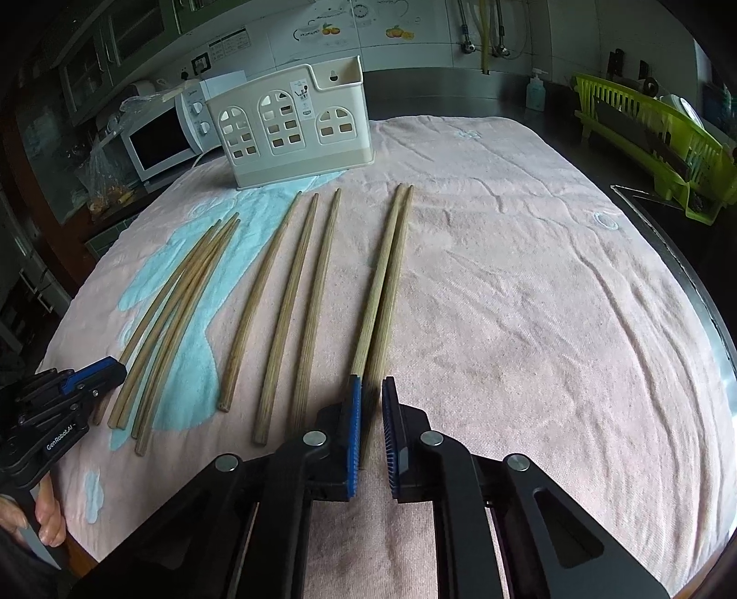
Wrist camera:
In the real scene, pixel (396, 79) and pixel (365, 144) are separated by 81.9 centimeters, point to point.
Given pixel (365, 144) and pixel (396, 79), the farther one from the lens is pixel (396, 79).
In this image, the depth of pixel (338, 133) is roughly 28.3 centimeters.
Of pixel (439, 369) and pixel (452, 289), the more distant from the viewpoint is pixel (452, 289).
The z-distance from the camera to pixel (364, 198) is 25.6 centimeters.
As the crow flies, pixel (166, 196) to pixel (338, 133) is 43.0 centimeters.
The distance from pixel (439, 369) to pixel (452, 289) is 5.6 centimeters.
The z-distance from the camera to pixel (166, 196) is 45.1 centimeters.
